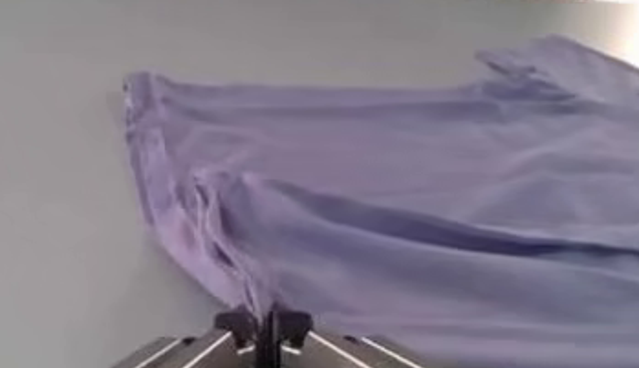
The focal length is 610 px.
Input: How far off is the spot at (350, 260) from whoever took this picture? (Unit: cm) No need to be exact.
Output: The picture puts the spot at (350, 260) at a depth of 30 centimetres.
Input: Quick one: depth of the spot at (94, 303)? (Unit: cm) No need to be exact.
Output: From the viewpoint of this photo, the spot at (94, 303) is 26 centimetres away.
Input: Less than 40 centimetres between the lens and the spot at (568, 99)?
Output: No
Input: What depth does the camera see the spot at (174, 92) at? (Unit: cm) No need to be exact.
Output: From the lens, the spot at (174, 92) is about 41 centimetres away.
